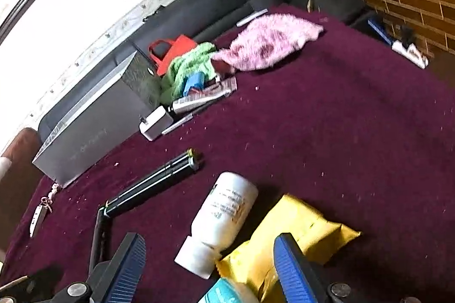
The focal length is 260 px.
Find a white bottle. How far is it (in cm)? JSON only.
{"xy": [224, 211], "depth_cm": 17.9}
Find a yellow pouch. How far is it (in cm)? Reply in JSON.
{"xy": [319, 238], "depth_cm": 12.7}
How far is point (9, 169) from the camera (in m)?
1.318
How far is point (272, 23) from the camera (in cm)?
33.2
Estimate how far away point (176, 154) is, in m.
0.325
